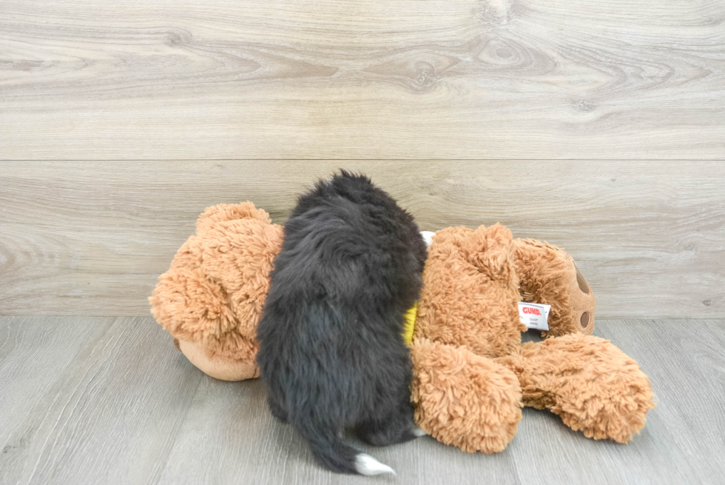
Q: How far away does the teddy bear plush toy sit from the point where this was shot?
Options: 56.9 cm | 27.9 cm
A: 56.9 cm
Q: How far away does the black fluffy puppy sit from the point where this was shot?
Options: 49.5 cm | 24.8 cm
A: 49.5 cm
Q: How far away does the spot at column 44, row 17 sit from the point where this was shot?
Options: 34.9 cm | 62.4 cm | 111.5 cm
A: 62.4 cm
